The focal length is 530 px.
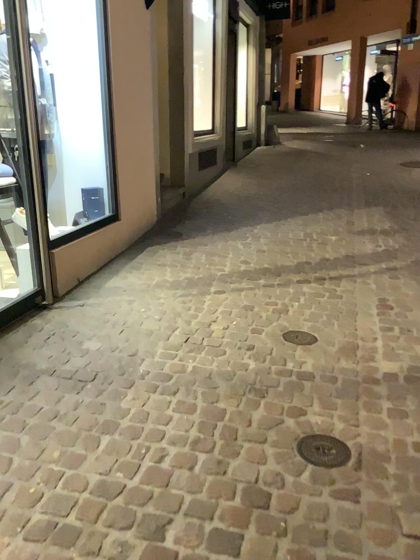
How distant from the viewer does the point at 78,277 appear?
3.78m

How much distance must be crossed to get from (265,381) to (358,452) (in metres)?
0.59

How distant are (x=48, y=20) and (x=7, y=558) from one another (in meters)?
3.91

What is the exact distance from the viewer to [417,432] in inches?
85.1

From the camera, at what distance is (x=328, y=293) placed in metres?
3.56

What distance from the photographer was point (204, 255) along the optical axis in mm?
4393

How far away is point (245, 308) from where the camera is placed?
333 cm

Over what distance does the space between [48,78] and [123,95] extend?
0.61 meters

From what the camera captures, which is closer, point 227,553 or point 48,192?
point 227,553

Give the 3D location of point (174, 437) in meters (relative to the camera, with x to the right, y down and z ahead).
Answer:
(-0.14, 0.62, 2.11)

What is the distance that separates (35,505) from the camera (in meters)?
1.75

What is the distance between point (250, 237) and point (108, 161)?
56.5 inches

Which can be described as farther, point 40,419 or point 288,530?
point 40,419

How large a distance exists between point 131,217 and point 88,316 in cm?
175

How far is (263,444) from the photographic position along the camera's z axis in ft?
6.82

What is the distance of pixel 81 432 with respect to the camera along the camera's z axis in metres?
2.12

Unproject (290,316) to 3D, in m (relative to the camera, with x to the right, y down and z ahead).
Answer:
(0.49, 0.22, 3.22)

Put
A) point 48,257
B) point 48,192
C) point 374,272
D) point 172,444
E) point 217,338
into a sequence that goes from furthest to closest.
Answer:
point 48,192 > point 374,272 > point 48,257 > point 217,338 > point 172,444

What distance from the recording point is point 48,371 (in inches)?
99.3

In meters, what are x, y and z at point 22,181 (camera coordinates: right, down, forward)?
(-1.13, -0.59, 3.21)

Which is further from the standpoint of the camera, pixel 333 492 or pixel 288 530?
pixel 333 492

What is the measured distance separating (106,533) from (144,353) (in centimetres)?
116

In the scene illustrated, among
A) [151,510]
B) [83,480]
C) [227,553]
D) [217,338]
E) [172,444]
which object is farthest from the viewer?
[217,338]
